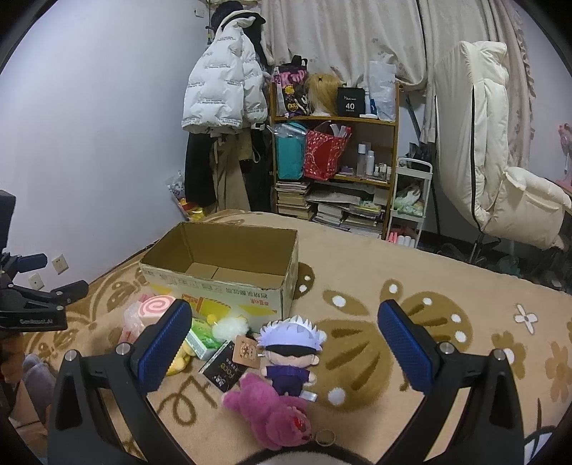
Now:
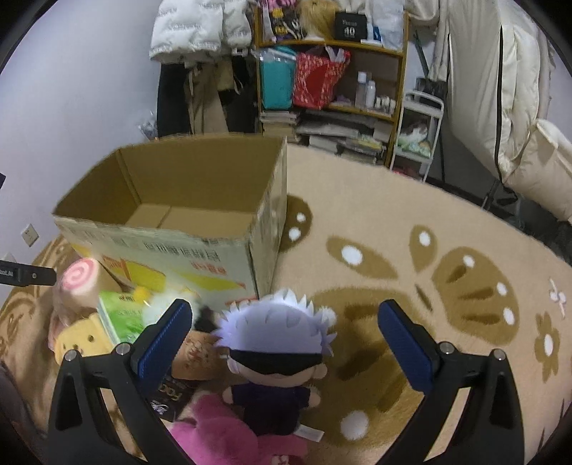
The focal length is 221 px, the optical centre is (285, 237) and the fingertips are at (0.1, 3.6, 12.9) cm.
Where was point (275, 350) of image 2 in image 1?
[291, 343]
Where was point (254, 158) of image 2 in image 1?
[278, 242]
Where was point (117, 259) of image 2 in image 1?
[195, 297]
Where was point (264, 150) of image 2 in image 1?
[286, 237]
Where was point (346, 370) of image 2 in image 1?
[331, 364]
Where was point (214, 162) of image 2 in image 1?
[252, 241]
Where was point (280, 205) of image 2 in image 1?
[294, 270]
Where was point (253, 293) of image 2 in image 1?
[280, 317]
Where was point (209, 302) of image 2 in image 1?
[252, 323]
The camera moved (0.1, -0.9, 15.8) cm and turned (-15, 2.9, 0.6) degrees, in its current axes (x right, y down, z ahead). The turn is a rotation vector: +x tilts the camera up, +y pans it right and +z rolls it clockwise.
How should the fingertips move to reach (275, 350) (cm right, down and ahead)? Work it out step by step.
In image 1: (291, 343)
Lens distortion: too large to triangulate
Depth ≈ 13.0 cm
Right of the camera ≈ -0.6 cm
Down from the camera ≈ 7.3 cm
Offset = (right, down, depth) - fingertips = (-0.6, 7.3, 13.0) - (0.1, 3.6, 12.9) = (-0.7, 3.7, 0.1) cm
Between the fingers? no
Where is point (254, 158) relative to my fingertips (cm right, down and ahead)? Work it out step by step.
In image 1: (278, 242)
Lens distortion: too large to triangulate
Depth ≈ 22.4 cm
Right of the camera ≈ -3.3 cm
Down from the camera ≈ -8.4 cm
Offset = (right, down, depth) - fingertips = (-3.3, -8.4, 22.4) - (0.1, 3.6, 12.9) = (-3.4, -12.0, 9.5) cm
Between the fingers? no
